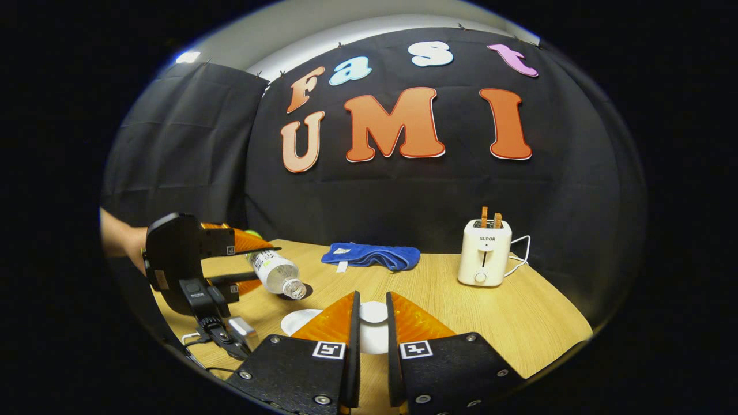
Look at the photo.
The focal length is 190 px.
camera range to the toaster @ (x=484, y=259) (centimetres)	33.3
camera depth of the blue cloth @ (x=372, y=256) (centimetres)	58.2
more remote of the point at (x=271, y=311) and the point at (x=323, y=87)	point at (x=323, y=87)
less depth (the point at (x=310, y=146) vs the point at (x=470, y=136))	point at (x=470, y=136)
